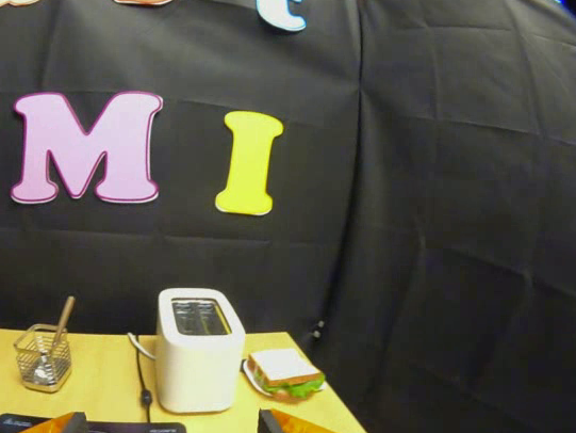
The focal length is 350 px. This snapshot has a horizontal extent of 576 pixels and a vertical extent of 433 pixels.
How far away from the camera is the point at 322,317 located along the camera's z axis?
44.63 inches

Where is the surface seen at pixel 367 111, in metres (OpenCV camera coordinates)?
(0.298, -0.406, 1.114)

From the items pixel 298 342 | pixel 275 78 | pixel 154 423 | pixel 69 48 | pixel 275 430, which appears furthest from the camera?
pixel 298 342

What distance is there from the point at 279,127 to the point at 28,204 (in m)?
0.72

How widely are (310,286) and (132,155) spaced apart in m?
0.69

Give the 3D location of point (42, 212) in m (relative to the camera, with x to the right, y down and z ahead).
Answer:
(-0.591, -0.030, 0.679)

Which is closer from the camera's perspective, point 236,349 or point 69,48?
point 236,349

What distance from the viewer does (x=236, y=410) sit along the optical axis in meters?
0.48

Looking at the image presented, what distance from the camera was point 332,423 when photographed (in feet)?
1.54

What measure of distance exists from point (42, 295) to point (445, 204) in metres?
1.14

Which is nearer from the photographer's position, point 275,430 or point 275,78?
point 275,430

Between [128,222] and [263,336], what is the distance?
0.47 meters

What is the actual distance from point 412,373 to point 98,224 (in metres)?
0.99

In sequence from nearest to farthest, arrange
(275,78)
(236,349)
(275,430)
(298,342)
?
(275,430)
(236,349)
(275,78)
(298,342)

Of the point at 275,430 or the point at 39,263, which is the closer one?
the point at 275,430

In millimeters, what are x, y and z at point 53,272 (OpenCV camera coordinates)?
(-587, 151, 704)

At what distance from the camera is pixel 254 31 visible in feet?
3.02

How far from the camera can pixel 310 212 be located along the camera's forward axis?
1.04 metres

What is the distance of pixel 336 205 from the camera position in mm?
1092

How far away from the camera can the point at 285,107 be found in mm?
977

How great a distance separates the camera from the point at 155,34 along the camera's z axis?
2.558 feet

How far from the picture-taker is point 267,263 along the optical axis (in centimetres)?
99.3

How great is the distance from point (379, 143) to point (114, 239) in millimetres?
865
